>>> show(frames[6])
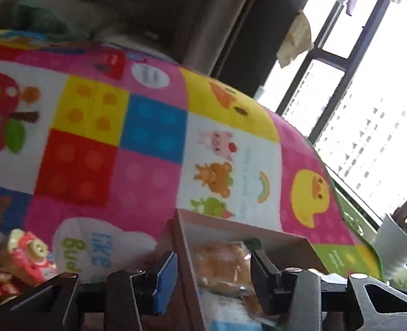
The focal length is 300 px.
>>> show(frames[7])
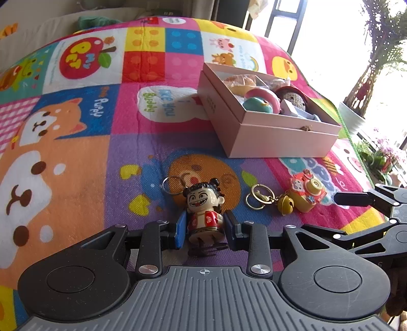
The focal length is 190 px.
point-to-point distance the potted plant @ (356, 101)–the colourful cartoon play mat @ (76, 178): 1.822 m
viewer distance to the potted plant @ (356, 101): 1.151 m
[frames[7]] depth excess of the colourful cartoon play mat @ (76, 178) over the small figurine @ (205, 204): 0.029 m
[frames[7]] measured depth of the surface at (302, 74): 0.557 m
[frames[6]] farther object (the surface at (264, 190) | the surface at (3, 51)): the surface at (264, 190)
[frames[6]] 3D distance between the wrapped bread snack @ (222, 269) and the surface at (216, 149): 0.249 m
